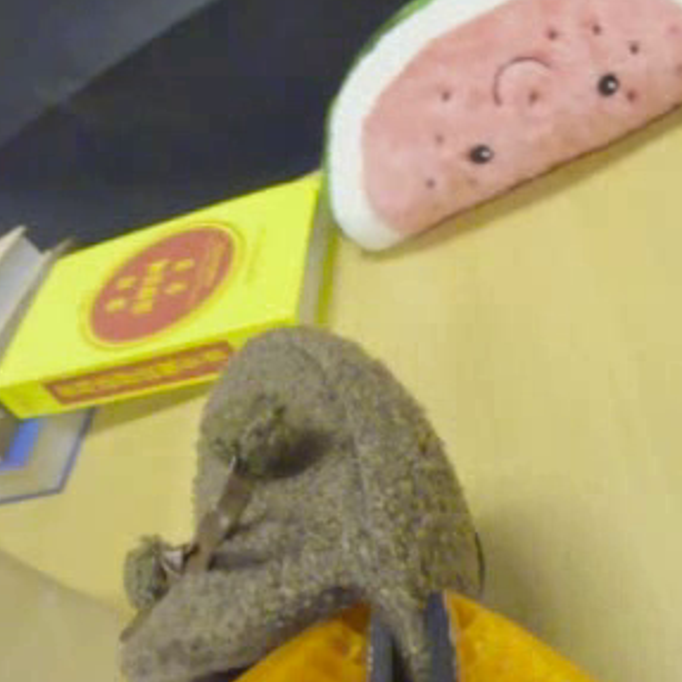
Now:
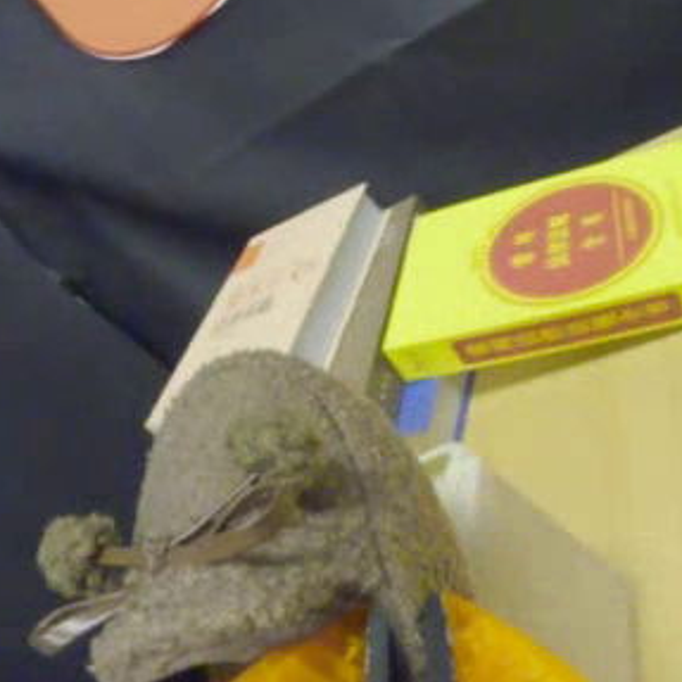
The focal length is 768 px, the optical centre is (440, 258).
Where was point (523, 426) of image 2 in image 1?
[103, 467]
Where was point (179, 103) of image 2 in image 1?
out of view
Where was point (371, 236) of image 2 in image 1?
[22, 278]
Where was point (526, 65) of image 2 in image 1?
[189, 104]
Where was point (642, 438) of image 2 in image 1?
[175, 490]
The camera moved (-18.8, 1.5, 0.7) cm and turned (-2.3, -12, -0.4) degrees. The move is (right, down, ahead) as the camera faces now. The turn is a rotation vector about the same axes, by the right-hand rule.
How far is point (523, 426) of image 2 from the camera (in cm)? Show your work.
Match in image 1: (103, 467)
Lens distortion: too large to triangulate
Depth by eye ≈ 50.0 cm
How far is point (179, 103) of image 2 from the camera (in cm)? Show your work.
Match in image 1: out of view, so can't triangulate
Depth by eye ≈ 85.8 cm
